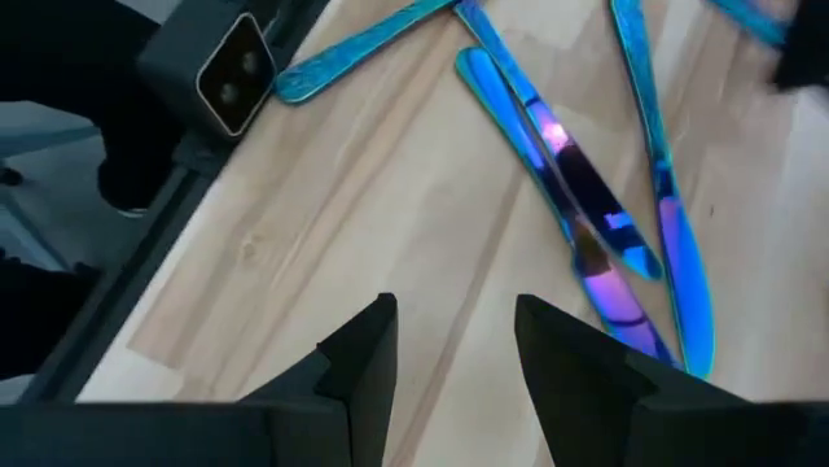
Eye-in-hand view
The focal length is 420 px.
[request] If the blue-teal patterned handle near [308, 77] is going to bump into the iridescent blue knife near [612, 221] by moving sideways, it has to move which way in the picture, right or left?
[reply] right
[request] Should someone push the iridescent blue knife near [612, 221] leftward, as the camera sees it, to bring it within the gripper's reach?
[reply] yes
